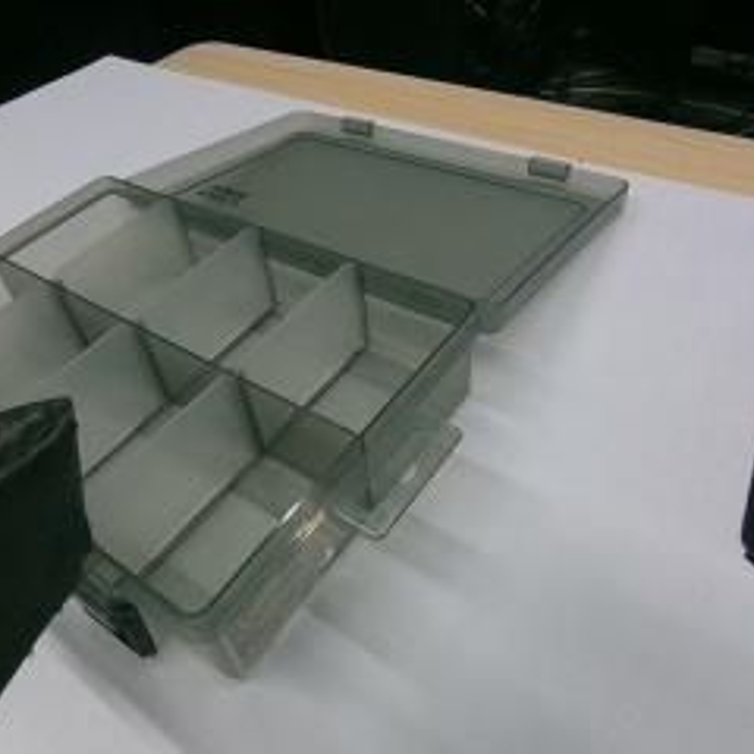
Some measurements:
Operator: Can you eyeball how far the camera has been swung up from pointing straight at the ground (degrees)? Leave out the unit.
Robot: 44
